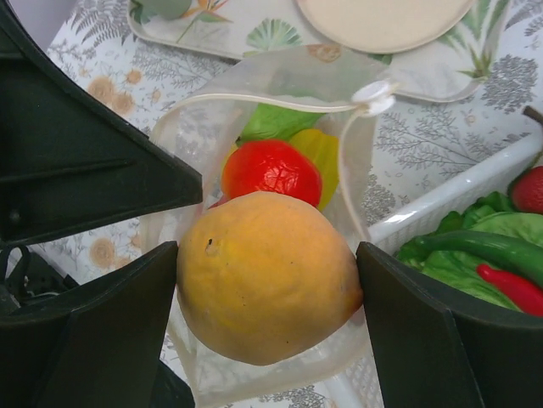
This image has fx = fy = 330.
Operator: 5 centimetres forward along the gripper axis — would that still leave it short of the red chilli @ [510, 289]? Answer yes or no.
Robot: No.
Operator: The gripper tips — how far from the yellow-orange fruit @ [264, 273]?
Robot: Approximately 0.04 metres.
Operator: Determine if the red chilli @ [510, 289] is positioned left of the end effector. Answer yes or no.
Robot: No.
